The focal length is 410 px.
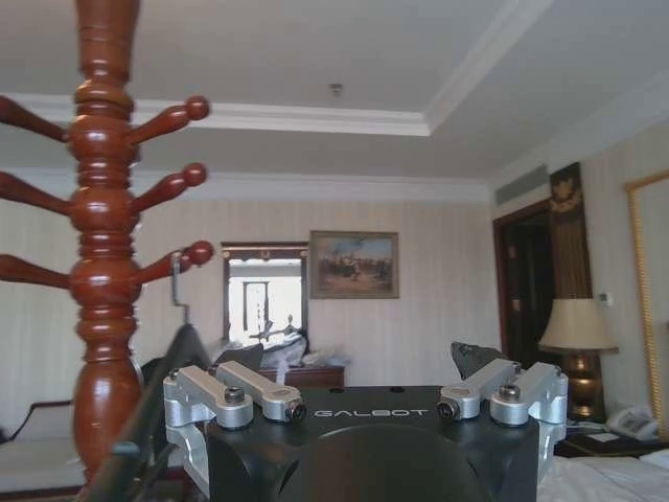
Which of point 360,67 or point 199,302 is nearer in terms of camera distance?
point 360,67

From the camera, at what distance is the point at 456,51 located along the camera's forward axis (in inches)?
85.83

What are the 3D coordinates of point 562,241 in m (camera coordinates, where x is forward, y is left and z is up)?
(2.993, -1.644, 0.111)

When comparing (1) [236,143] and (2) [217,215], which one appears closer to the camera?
(1) [236,143]

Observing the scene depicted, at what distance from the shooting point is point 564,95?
243.3cm

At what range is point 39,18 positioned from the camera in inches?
72.30

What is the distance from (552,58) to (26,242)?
3.935 m

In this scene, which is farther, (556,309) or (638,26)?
(556,309)

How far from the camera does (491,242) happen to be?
3979 mm

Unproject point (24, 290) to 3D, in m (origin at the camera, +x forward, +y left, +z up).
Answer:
(3.268, 2.515, -0.273)

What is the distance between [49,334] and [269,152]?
2.282 metres

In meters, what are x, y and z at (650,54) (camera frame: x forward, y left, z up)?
(2.062, -1.574, 1.014)

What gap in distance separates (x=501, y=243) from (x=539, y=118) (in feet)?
4.588

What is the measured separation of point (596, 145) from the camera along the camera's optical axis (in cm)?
269.3

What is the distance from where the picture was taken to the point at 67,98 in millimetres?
2495

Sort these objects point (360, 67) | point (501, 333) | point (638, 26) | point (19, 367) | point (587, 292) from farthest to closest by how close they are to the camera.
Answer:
point (501, 333)
point (19, 367)
point (587, 292)
point (360, 67)
point (638, 26)

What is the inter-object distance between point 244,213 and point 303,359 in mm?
1379

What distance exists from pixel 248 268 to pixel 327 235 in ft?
2.492

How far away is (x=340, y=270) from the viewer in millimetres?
3699

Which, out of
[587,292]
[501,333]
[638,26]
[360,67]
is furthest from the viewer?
[501,333]

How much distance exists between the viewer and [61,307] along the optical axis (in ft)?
10.823

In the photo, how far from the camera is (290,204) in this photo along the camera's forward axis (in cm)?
372.0

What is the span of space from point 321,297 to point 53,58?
2.458 meters
